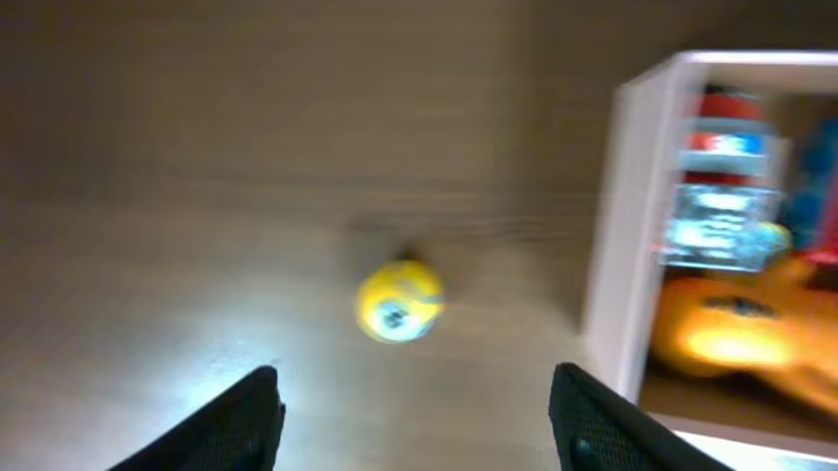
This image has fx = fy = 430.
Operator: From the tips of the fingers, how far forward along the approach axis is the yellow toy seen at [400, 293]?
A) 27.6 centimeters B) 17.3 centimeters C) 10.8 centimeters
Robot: B
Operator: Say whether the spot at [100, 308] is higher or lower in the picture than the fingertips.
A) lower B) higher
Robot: B
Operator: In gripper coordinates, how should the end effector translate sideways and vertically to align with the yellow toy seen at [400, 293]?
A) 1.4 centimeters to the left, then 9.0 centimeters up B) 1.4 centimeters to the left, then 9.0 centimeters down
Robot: B
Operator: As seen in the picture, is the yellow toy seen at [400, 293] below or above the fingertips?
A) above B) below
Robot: A
